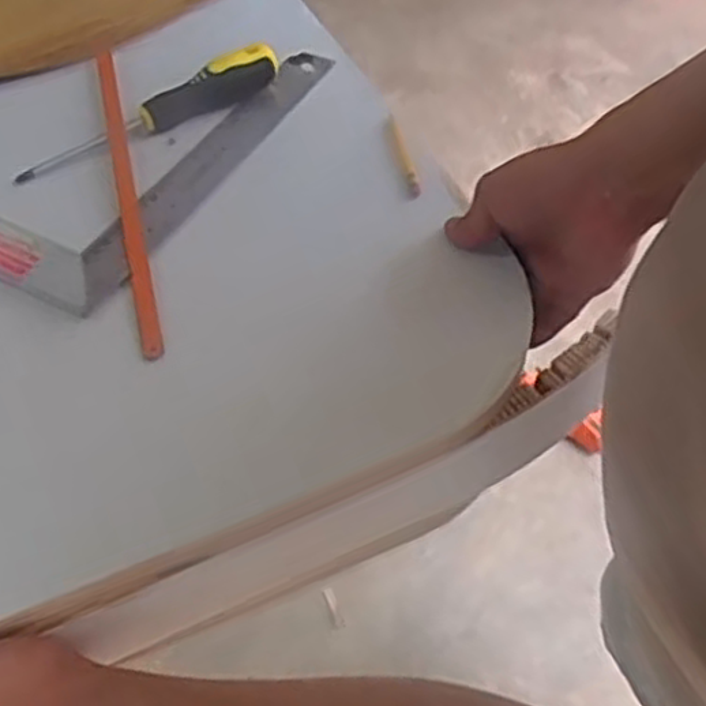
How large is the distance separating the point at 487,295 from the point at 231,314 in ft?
0.508

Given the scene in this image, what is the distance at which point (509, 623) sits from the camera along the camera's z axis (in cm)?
137.1

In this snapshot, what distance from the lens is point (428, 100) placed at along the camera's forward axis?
7.332 feet

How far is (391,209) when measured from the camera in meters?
0.600

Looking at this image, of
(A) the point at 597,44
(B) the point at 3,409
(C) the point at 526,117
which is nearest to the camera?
(B) the point at 3,409

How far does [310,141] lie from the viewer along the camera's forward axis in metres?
0.646

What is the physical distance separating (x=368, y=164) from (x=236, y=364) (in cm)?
19.1

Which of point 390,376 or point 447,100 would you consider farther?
point 447,100

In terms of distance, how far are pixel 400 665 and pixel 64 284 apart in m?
0.899

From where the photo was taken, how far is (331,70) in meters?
0.693

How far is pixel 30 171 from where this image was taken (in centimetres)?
61.5

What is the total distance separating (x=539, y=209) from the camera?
0.531 metres

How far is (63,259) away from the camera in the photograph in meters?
0.556

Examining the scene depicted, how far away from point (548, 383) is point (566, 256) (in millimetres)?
76

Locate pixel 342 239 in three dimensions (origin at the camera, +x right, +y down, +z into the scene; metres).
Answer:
(-0.007, -0.074, 0.584)

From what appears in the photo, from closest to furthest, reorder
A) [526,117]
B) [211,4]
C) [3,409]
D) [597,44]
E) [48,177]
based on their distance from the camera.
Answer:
[3,409], [48,177], [211,4], [526,117], [597,44]

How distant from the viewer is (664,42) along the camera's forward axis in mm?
2325

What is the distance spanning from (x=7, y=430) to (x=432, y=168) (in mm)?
325

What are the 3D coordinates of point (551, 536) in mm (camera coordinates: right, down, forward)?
(321, 297, 1484)

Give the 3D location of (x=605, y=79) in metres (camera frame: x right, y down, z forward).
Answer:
(0.631, -0.683, 2.252)

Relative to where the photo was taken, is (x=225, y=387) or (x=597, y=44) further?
(x=597, y=44)

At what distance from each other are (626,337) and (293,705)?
8.67 inches
